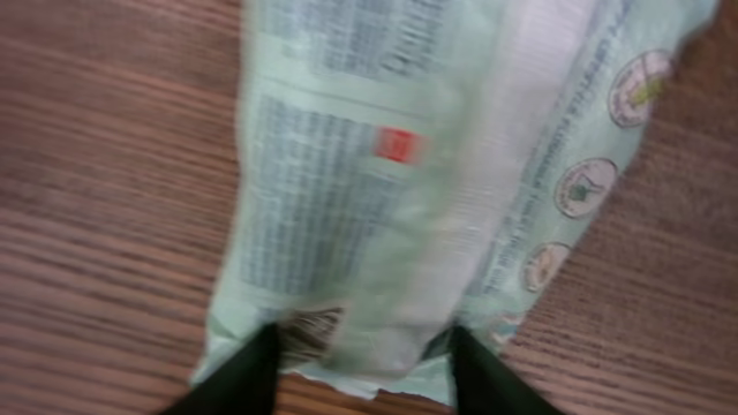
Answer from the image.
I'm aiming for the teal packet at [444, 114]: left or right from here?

right

